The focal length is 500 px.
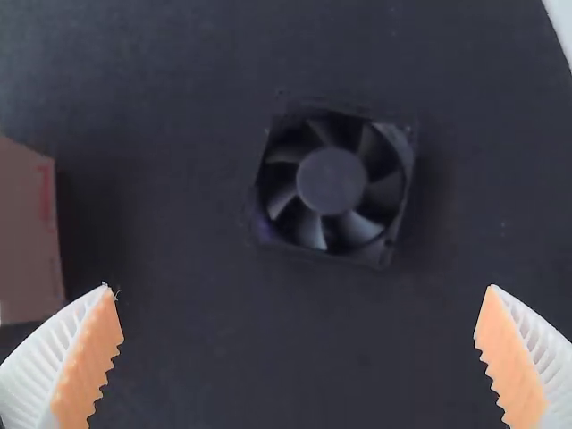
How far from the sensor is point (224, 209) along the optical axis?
334mm

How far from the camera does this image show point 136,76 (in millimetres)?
356

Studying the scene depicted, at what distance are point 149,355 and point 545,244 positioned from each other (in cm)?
29.3

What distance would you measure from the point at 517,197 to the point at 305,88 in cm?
17.1

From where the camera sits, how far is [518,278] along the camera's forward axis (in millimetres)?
309

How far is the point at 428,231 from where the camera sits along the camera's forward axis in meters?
0.319

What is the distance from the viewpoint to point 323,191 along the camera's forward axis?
296 mm

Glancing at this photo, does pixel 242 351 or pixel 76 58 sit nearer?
pixel 242 351

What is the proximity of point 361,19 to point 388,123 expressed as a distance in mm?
106

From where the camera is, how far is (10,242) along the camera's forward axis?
26.9 cm

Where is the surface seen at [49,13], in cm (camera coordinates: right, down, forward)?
(-23.7, -20.6, 37.8)

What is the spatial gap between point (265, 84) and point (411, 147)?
0.388 feet

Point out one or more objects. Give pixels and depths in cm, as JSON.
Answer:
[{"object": "fan", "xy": [332, 187], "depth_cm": 29.6}]

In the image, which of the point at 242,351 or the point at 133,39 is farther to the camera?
the point at 133,39

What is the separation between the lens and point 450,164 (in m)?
0.325

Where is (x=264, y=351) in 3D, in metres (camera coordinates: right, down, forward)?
(-0.019, 0.084, 0.318)

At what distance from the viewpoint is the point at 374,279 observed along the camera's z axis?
12.54 inches
